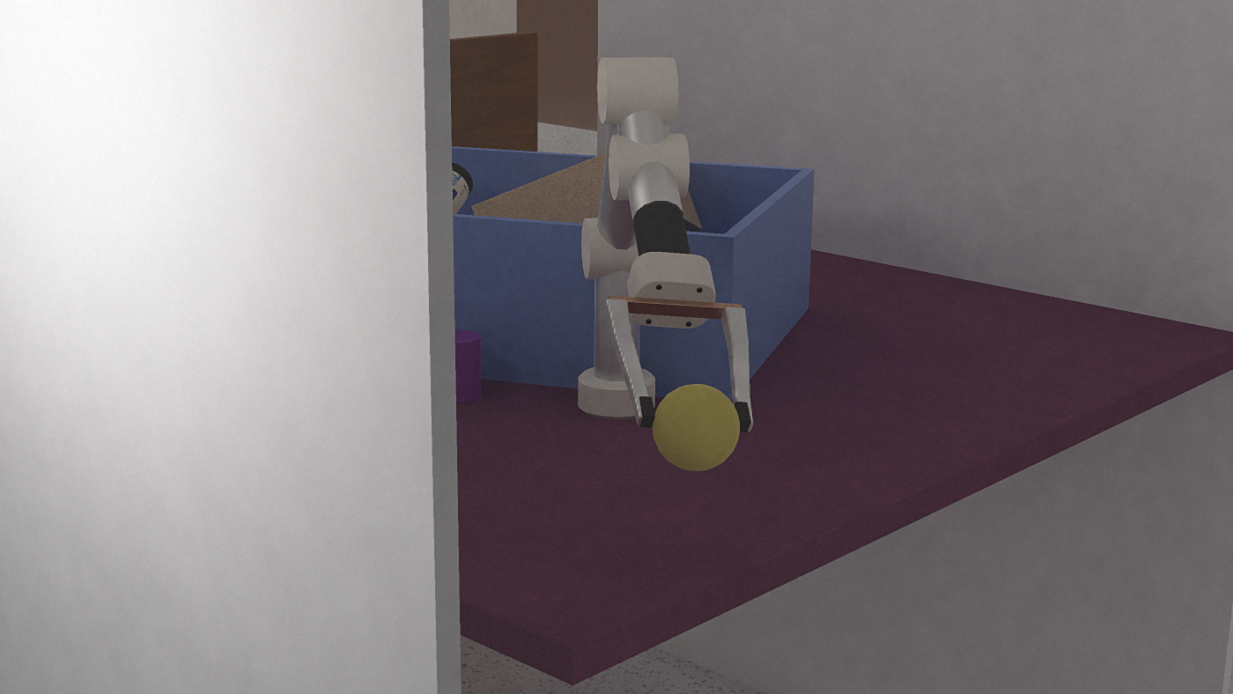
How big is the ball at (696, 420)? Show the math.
Real size ≈ 6.5 cm
Edge pixels: (696, 384), (696, 470)
Size in pixels = 470 - 384 = 86 px
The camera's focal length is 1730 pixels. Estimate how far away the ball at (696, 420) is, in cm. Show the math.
Depth = focal length · real size / size in pixels = 1730 · 6.5 / 86 = 130.8 cm
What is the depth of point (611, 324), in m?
1.374
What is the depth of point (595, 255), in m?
1.626
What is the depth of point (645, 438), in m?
1.618
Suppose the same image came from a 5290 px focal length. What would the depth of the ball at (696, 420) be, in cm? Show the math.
Depth = focal length · real size / size in pixels = 5290 · 6.5 / 86 = 399.8 cm
